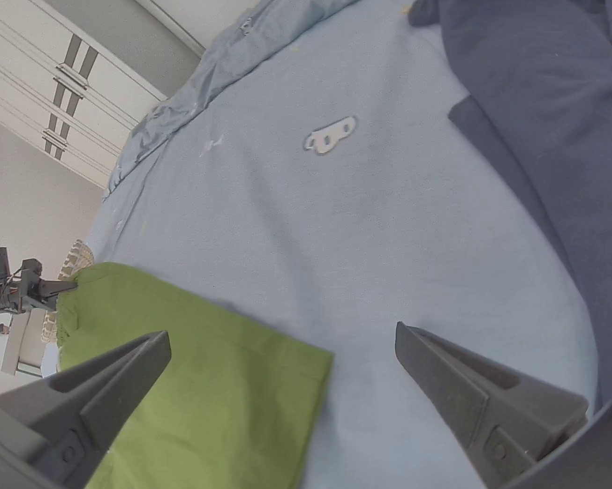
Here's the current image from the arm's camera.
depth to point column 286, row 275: 16.0 cm
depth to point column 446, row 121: 13.4 cm
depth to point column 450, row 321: 9.8 cm
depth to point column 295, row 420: 11.0 cm
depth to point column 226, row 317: 16.0 cm
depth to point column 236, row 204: 22.9 cm
